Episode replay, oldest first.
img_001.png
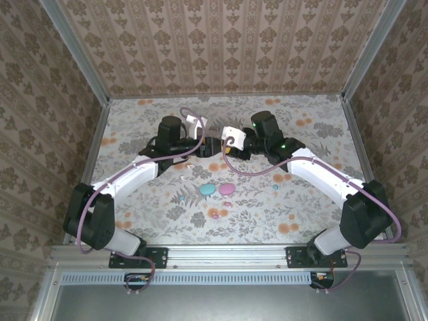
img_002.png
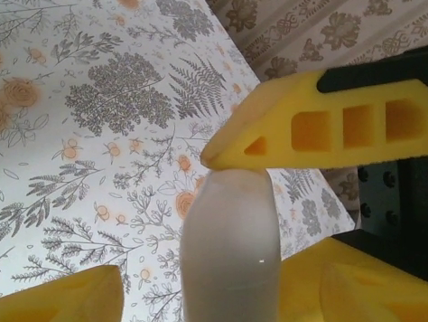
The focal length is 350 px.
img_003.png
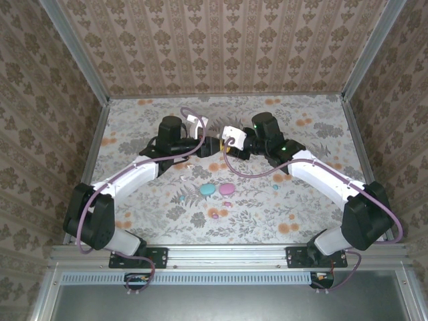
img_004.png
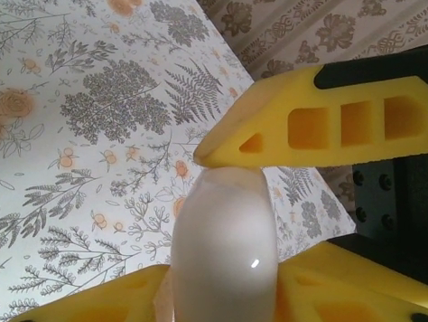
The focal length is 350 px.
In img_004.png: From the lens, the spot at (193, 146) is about 45.6 centimeters away.
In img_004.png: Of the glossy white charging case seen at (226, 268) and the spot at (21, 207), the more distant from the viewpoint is the spot at (21, 207).
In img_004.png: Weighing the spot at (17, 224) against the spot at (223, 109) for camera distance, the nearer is the spot at (17, 224).
